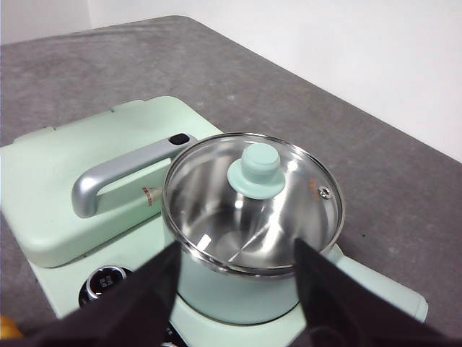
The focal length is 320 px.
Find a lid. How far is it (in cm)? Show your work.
Position in the image: (279, 188)
Opposite edges: (164, 190), (343, 219)
Size in the image = √((343 - 164)² + (219 - 190)²) = 181 px
Real size ≈ 15.4 cm
Distance from the camera = focal length × real size / size in the image = 320 × 15.4 / 181 = 27.2 cm
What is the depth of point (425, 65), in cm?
58.2
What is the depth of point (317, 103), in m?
0.700
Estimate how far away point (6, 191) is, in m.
0.321
